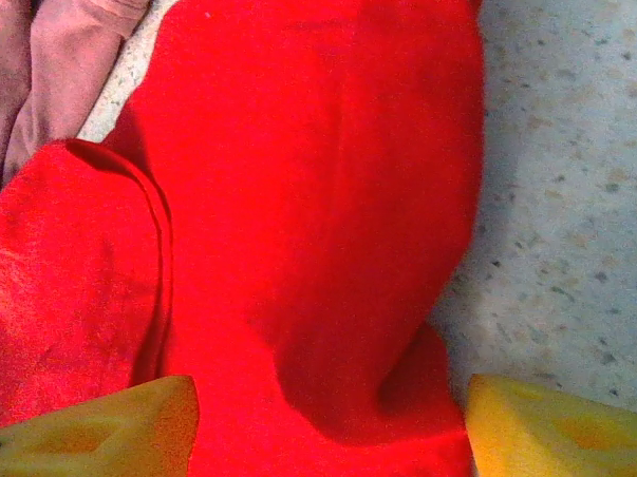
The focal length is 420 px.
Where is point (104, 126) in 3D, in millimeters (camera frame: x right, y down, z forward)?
(-104, -55, 201)

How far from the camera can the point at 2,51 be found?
20.0cm

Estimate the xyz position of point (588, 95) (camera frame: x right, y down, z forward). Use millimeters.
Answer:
(61, -32, 91)

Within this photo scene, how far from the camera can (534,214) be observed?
0.096m

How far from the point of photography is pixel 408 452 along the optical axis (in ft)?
0.325

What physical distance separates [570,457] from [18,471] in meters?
0.079

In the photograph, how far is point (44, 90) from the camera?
20.4 cm

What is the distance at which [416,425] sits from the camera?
0.301 feet

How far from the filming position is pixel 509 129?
0.329ft

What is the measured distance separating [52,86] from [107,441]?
0.200 m

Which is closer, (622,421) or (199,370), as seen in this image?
(622,421)

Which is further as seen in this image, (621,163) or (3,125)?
(3,125)

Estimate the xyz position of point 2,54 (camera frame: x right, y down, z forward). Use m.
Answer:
(-0.152, -0.089, 0.201)

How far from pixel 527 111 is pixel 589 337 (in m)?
0.054

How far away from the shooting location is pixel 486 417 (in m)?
0.082

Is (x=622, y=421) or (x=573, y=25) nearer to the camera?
(x=622, y=421)

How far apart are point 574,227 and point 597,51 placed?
4.0cm

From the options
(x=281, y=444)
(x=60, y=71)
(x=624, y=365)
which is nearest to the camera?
(x=624, y=365)

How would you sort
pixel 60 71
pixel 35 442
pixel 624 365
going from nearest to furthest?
pixel 35 442 → pixel 624 365 → pixel 60 71

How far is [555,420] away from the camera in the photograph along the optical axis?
6.9 cm

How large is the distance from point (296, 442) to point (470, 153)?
8.9 centimetres

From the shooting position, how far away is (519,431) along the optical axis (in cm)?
6.8

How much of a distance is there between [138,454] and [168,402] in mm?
12
